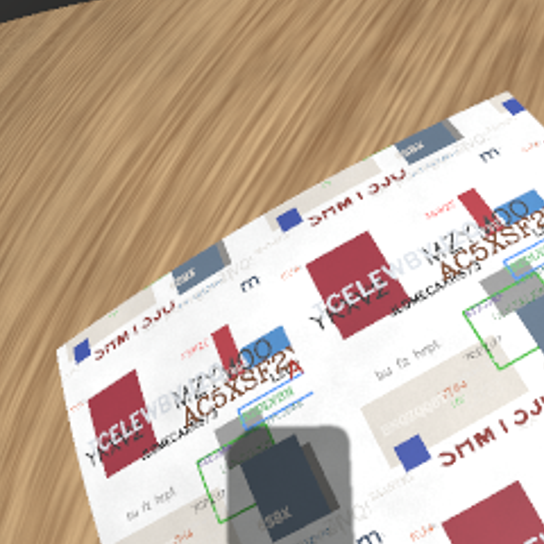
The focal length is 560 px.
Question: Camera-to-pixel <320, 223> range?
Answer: Approximately 8 inches

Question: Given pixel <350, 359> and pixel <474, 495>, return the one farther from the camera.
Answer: Pixel <350, 359>

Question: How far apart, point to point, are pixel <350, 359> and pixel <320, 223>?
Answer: Approximately 2 inches

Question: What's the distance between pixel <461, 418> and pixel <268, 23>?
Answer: Approximately 9 inches

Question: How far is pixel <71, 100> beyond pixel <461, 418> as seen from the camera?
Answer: Approximately 7 inches

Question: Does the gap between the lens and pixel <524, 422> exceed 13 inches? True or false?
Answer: False

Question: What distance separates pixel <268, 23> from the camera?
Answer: Approximately 11 inches

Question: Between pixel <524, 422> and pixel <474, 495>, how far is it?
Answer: Approximately 1 inch

